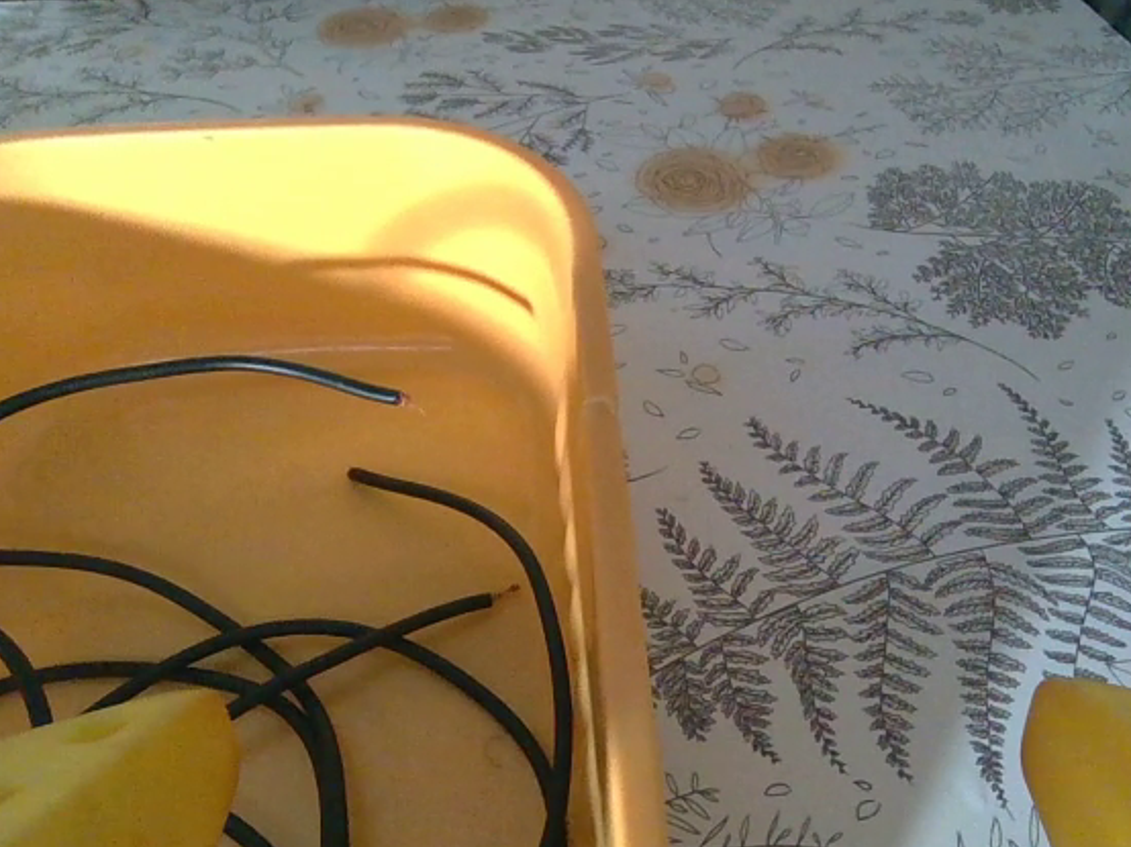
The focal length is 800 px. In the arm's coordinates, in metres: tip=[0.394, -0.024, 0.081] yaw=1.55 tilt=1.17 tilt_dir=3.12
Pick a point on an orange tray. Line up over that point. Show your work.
Orange tray: pixel (597, 447)
Where the gripper would land: (630, 727)
Error right in the image ≈ -0.004 m
Error up in the image ≈ 0.041 m
Image right, in the arm's axes = (cos(yaw), sin(yaw)) = (cos(1.55), sin(1.55)) = (0.021, 1.000)
Image up, in the arm's axes = (-sin(yaw), cos(yaw)) = (-1.000, 0.021)
Move = error right * image right + error up * image up = -0.004 * (0.021, 1.000) + 0.041 * (-1.000, 0.021) = (-0.041, -0.003) m
New position = tip + move = (0.394, -0.024) + (-0.041, -0.003) = (0.353, -0.027) m
Distance to move = sqrt((-0.041)^2 + (-0.003)^2) = 0.041 m
Lined up to begin with (within 0.02 m)? 0.041 >= 0.02, so no
